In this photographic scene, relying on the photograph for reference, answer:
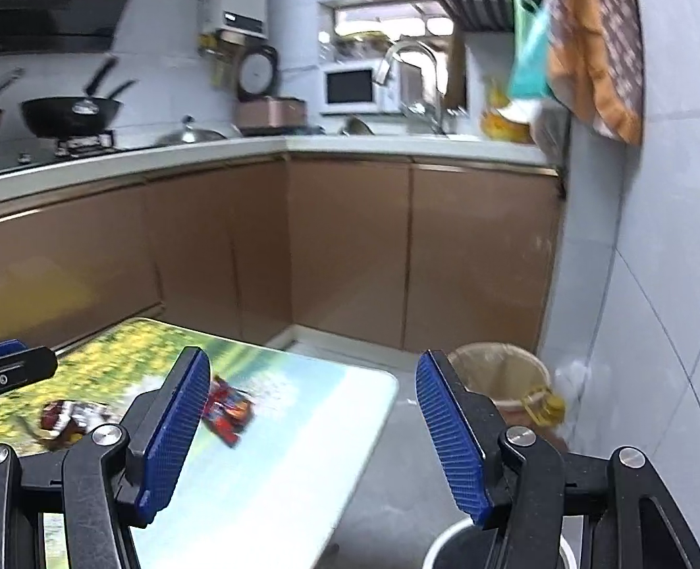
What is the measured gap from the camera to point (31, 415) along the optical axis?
1.547ft

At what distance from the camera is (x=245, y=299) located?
1.306 m

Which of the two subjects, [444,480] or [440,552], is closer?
[440,552]

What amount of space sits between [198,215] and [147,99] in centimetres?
74.3

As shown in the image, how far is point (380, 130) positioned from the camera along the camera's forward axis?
1712 millimetres

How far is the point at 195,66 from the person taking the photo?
60.28 inches

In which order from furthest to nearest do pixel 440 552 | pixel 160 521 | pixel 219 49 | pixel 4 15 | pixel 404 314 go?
pixel 219 49, pixel 404 314, pixel 4 15, pixel 440 552, pixel 160 521

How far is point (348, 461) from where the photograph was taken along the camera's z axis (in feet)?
1.552

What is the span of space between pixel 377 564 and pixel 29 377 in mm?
835

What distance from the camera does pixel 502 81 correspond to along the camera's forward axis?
141.9 centimetres

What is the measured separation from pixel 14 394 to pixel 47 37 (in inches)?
43.34

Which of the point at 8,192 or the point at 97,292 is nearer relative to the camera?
the point at 8,192

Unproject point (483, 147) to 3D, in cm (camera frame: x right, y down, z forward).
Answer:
(38.9, -38.3, 107.1)

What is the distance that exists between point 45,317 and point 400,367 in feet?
3.782

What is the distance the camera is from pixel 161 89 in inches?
55.41

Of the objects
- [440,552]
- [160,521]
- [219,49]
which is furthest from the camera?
[219,49]

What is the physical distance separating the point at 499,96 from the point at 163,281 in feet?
4.538

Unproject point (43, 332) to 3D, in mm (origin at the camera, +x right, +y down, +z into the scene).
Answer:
(-631, 115, 668)

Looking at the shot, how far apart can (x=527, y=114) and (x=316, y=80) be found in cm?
127.6

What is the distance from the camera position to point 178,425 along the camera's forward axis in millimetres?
90

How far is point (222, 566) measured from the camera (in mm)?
318

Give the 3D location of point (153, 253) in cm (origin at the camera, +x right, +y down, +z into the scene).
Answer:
(-48.5, -7.2, 92.2)

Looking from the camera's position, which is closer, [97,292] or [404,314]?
[97,292]
